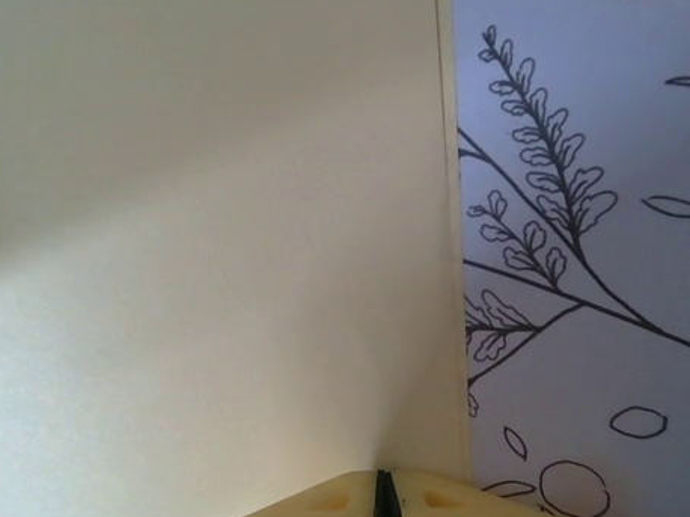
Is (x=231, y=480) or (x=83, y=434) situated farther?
(x=83, y=434)

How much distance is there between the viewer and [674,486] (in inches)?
2.65

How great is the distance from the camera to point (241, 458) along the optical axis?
0.347ft

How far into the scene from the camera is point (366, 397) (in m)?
0.09

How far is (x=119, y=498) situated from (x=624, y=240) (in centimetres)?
11.9

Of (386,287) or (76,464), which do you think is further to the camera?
(76,464)

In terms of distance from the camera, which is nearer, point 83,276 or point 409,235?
point 409,235

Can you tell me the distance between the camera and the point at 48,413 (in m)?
0.14

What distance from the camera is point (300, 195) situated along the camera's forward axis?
82 millimetres

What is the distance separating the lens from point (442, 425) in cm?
8.3

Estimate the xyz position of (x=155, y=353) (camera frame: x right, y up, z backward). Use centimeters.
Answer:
(-3.4, -1.7, -10.9)

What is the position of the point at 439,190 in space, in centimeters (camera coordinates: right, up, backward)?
(1.2, 0.8, -7.3)

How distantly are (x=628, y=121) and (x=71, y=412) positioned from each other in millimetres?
123

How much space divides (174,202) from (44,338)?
55mm

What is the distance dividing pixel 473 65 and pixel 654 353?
0.04 meters

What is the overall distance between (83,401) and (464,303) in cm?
9.0

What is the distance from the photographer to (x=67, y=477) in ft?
0.46

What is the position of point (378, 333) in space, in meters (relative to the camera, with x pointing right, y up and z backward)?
(0.005, -0.011, -0.083)

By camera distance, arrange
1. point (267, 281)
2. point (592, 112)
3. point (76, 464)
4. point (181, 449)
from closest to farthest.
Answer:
point (592, 112) → point (267, 281) → point (181, 449) → point (76, 464)

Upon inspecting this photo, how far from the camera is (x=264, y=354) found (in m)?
0.10

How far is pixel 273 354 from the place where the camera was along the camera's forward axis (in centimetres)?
9.4

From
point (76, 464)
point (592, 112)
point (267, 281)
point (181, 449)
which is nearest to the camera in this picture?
point (592, 112)

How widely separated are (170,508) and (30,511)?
2.30 inches
